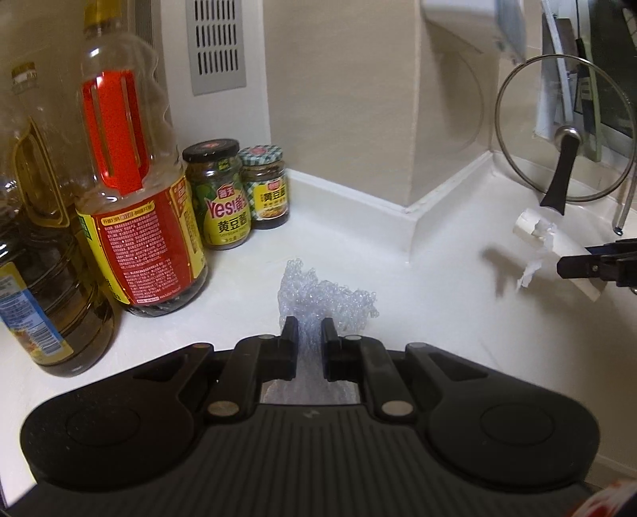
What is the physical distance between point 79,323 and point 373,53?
1.231 feet

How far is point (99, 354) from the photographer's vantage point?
21.4 cm

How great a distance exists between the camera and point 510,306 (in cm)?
25.9

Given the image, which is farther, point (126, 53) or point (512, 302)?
point (512, 302)

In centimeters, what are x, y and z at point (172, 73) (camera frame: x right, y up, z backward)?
(-16.2, 21.0, -27.6)

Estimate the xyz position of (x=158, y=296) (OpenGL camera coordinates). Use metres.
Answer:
(-0.142, -0.041, -0.249)

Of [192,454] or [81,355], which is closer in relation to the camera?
[192,454]

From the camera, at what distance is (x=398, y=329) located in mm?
249

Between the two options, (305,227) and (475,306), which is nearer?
(475,306)

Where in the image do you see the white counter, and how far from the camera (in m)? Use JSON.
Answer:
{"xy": [418, 318], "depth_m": 0.257}

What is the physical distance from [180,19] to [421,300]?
41.6 cm

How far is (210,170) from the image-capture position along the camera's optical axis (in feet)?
0.986

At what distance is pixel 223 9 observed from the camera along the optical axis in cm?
27.4

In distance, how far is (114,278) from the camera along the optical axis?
0.749 feet

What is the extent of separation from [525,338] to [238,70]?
0.458 m

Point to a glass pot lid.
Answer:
(565,131)

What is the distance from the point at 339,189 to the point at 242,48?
0.772 ft

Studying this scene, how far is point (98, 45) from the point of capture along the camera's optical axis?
0.142 metres

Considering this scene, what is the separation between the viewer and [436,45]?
0.762ft
